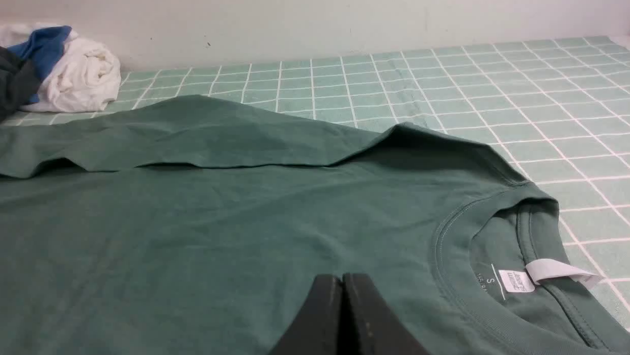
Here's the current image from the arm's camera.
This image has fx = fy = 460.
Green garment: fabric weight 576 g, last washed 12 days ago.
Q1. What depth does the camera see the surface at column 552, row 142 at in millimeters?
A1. 473 millimetres

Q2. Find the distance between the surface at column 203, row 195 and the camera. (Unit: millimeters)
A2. 436 millimetres

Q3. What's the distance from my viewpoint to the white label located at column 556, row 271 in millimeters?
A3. 313 millimetres

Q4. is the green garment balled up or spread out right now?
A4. It's spread out, with some wrinkles and a raised edge.

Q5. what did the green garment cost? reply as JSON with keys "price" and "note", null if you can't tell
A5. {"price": null, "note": "can't tell the cost from the photo"}

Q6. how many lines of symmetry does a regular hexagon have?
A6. A regular hexagon has six lines of symmetry.

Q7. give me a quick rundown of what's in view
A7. A dark green garment lies across a pale surface marked with a white grid, with its neckline and tags at the right. A heap of white, blue and dark cloth sits at the far left, in front of a plain light wall. The dark gripper tips poke in at the bottom.

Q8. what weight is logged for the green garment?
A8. 576 g

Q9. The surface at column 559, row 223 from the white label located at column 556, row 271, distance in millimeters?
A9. 67 millimetres

